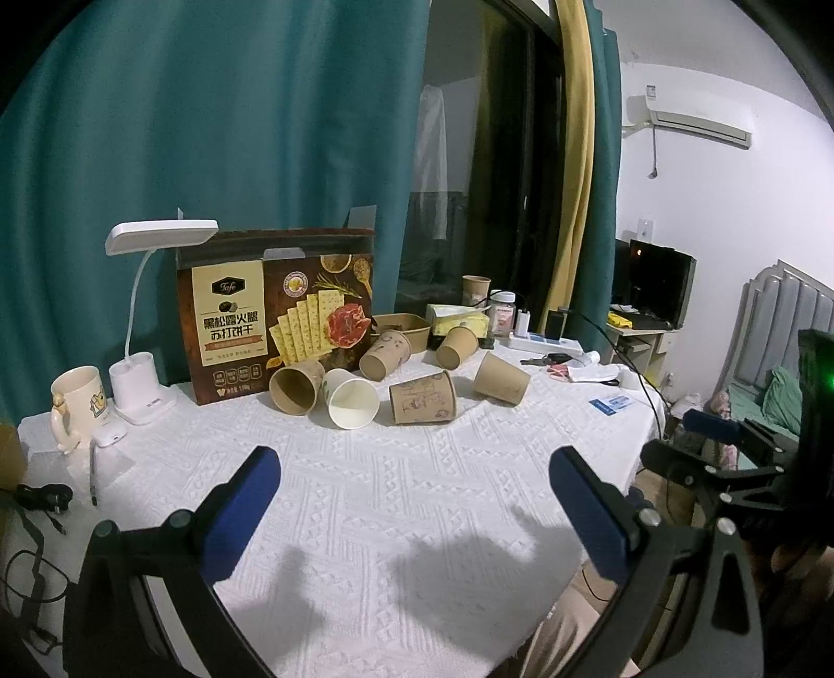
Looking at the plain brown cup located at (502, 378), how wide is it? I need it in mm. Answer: Roughly 85 mm.
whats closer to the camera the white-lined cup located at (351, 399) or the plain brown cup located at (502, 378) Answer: The white-lined cup.
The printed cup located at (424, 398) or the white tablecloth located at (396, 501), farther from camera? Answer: The printed cup.
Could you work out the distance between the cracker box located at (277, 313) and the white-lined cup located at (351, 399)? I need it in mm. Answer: Roughly 181 mm.
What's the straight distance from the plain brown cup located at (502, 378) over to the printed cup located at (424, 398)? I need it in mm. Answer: Roughly 146 mm.
